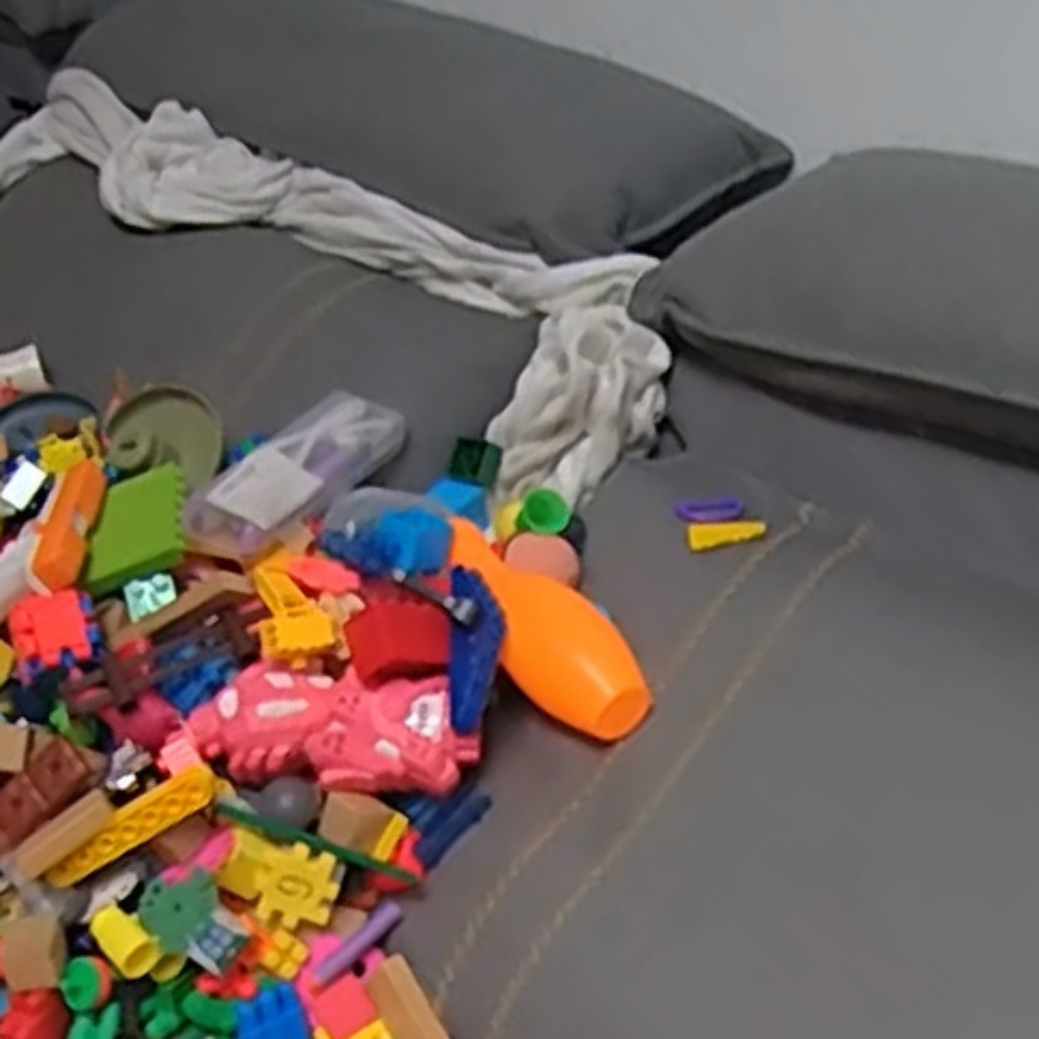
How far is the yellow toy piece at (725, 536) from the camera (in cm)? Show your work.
Edge pixels: (685, 539), (766, 532)
Real span ≈ 5.2 cm
Span in pixels = sqrt((766 - 685)^2 + (539 - 532)^2) = 81 px
Focal length ≈ 1310 px
Distance = focal length * real span / span in pixels = 1310 * 5.2 / 81 = 84.1 cm
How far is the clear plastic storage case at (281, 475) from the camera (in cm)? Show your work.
Edge pixels: (194, 545), (389, 408)
Real span ≈ 16.2 cm
Span in pixels = sqrt((389 - 194)^2 + (545 - 408)^2) = 238 px
Distance = focal length * real span / span in pixels = 1310 * 16.2 / 238 = 89.2 cm
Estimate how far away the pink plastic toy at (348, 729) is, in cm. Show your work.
Edge pixels: (185, 720), (476, 744)
Real span ≈ 17.6 cm
Span in pixels = sqrt((476 - 185)^2 + (744 - 720)^2) = 292 px
Distance = focal length * real span / span in pixels = 1310 * 17.6 / 292 = 79.0 cm
